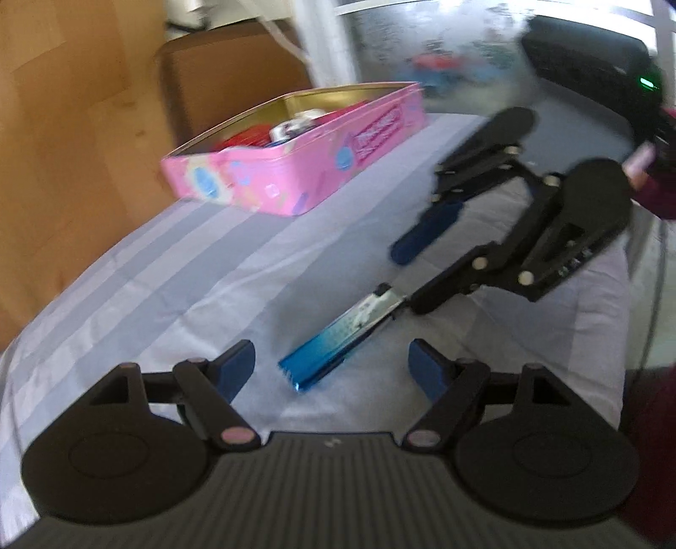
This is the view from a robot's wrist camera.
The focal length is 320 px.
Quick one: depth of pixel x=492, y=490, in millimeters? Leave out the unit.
39

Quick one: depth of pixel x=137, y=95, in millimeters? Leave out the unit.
360

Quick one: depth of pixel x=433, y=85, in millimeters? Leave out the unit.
558

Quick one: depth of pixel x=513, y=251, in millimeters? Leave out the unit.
132

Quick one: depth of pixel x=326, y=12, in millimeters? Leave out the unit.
531

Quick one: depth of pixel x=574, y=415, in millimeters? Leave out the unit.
53

